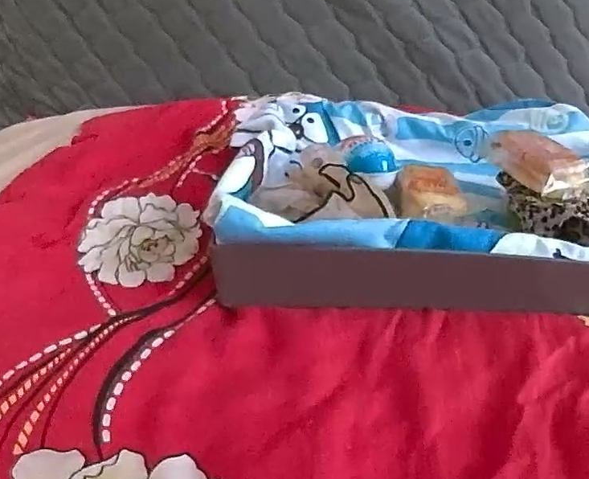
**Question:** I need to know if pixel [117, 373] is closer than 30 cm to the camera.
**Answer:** Yes.

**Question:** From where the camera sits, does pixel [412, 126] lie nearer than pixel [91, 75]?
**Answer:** Yes.

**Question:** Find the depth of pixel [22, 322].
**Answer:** 24.5 cm.

